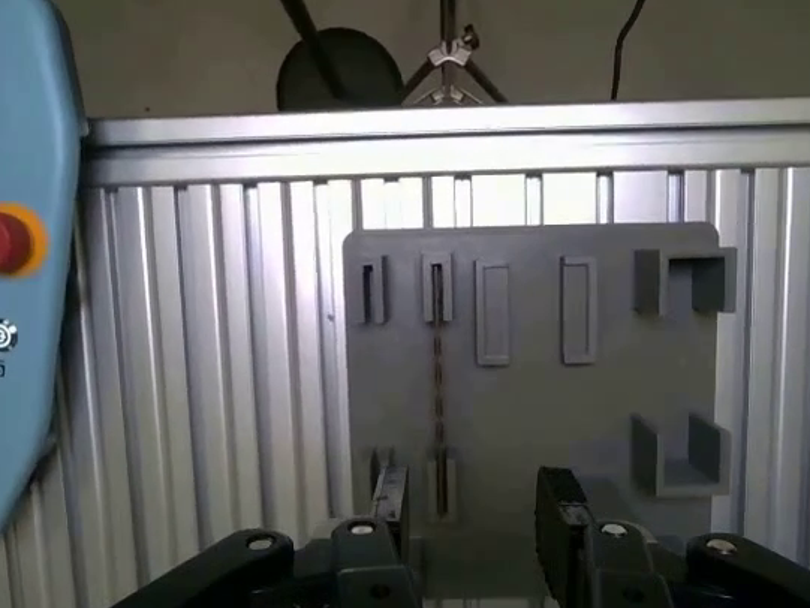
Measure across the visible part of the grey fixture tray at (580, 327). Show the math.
Physical span ≈ 20.4 cm
Edges: (350, 416), (711, 405)
Span in the image = √((711 − 350)² + (416 − 405)²) = 361 px
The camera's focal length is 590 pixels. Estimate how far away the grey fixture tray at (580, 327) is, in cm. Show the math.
Distance = focal length × physical span ÷ span in the image = 590 × 20.4 ÷ 361 = 33.3 cm
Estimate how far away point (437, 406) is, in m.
0.333
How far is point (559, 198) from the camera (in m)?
0.328
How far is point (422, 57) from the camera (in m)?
1.082
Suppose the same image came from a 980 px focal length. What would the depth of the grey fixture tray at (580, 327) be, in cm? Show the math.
Distance = focal length × physical span ÷ span in the image = 980 × 20.4 ÷ 361 = 55.4 cm
